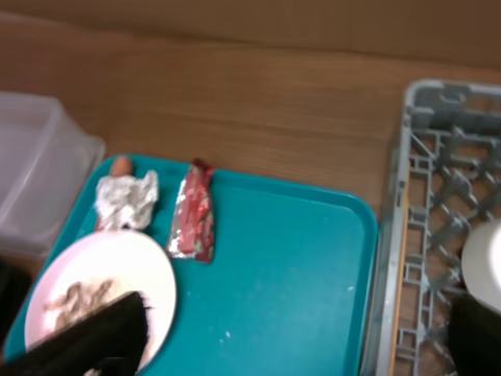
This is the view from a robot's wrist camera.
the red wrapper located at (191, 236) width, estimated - 47 mm
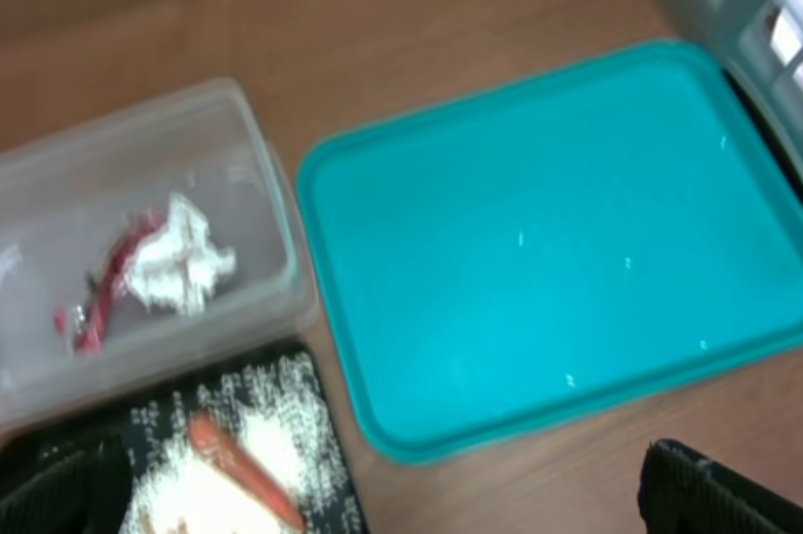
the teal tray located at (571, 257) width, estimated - 410 mm
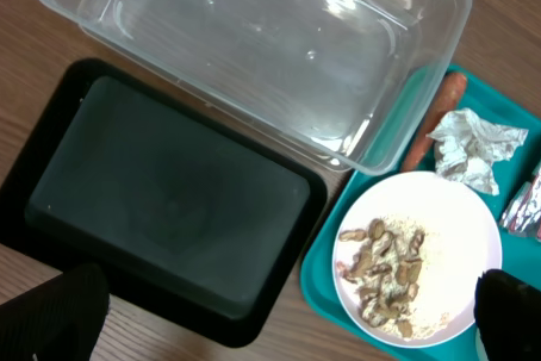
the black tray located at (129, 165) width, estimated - 194 mm
